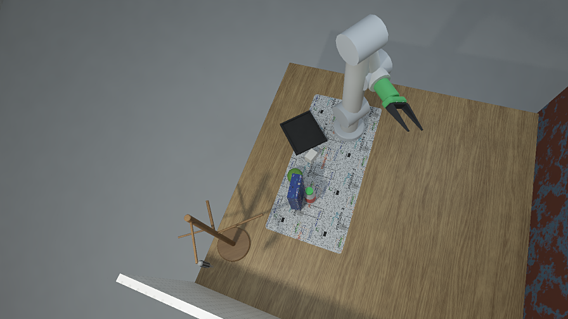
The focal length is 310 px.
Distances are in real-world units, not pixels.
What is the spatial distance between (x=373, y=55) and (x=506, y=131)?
0.804 meters

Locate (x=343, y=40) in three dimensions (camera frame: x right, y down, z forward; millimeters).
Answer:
(172, -347, 913)

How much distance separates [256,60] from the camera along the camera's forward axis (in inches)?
102.55

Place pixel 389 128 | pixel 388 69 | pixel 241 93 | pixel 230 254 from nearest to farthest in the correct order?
pixel 388 69, pixel 230 254, pixel 389 128, pixel 241 93

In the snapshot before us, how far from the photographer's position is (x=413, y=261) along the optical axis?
3.888 ft

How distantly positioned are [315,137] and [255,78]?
127.8 cm

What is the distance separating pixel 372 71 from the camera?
3.436 ft

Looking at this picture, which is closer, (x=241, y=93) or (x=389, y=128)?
(x=389, y=128)

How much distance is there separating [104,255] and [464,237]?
2114 millimetres

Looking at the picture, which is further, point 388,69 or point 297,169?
point 297,169

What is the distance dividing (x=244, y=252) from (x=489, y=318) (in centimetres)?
90.3

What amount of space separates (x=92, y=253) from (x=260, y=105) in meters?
1.552

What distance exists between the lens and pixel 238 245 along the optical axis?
4.183 feet

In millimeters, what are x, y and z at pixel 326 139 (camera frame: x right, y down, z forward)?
(190, -90, 1418)

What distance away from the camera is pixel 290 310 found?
1.170 metres

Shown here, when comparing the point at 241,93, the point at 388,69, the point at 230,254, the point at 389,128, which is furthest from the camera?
the point at 241,93

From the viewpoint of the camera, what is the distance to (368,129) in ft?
4.681

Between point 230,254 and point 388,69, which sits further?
point 230,254

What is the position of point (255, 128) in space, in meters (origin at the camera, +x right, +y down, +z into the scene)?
(-0.210, -0.234, 2.346)

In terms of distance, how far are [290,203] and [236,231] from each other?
262 millimetres

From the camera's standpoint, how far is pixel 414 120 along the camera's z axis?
102.3cm

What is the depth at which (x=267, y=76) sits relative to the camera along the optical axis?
2.526 meters

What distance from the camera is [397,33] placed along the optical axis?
253.7 centimetres
